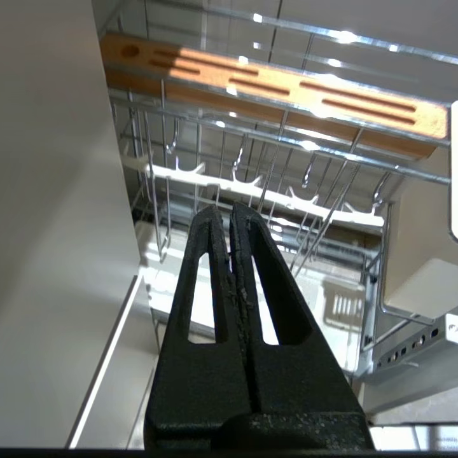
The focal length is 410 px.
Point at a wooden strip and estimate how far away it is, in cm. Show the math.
Position in the image: (404, 113)
Edge pixels: (266, 120), (278, 69)
Apparent span = sqrt((278 - 266)^2 + (120 - 69)^2) = 52 px
True span ≈ 5.4 cm
Distance from the camera = focal length * true span / apparent span = 410 * 5.4 / 52 = 42.6 cm
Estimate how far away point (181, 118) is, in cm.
44.5
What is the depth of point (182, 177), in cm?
47.4
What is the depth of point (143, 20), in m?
0.511
